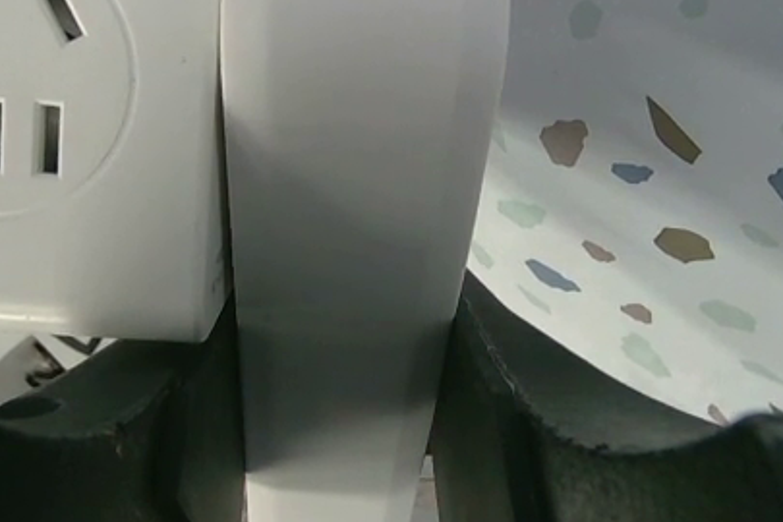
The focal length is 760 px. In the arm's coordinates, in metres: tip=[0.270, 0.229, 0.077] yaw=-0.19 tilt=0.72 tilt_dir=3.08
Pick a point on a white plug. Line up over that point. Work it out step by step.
White plug: pixel (362, 227)
Going straight down, the gripper lands at: (539, 50)
Offset right in the image ≈ 0.016 m (measured in the arm's xy plane; from this camera angle, the point appears left of the landing spot)
Offset up in the image ≈ 0.048 m (measured in the arm's xy plane; from this camera angle, the point appears below the landing spot)
Image right, in the arm's axes = (cos(yaw), sin(yaw)) = (cos(-0.19), sin(-0.19)) = (0.982, -0.189)
Image up, in the arm's axes = (-sin(yaw), cos(yaw)) = (0.189, 0.982)
Move = offset right * image right + offset up * image up = 0.016 * (0.982, -0.189) + 0.048 * (0.189, 0.982) = (0.025, 0.044) m
New position = tip + move = (0.270, 0.229) + (0.025, 0.044) = (0.295, 0.273) m
Length of the move = sqrt(0.025^2 + 0.044^2) = 0.051 m
Lined up already (within 0.02 m)? 0.051 >= 0.02, so no
